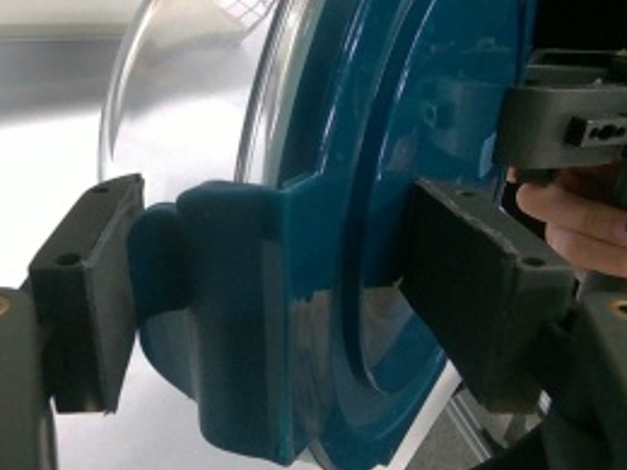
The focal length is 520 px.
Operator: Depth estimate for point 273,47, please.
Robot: About 90 millimetres.
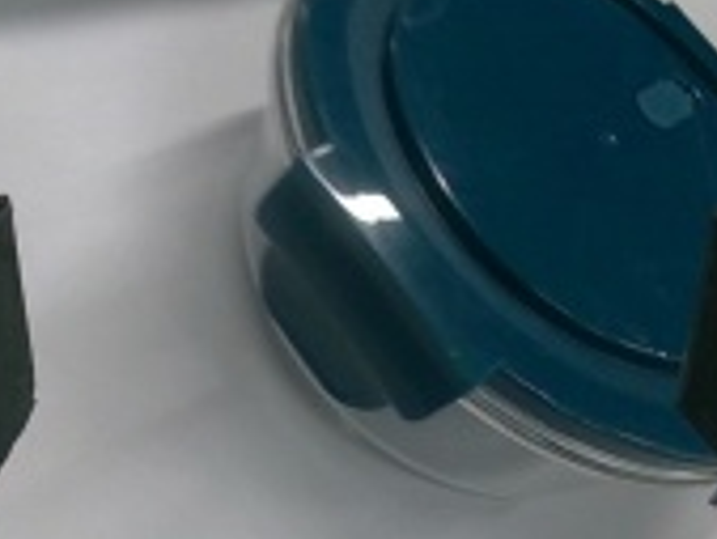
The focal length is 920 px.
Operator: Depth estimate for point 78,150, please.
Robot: About 221 millimetres.
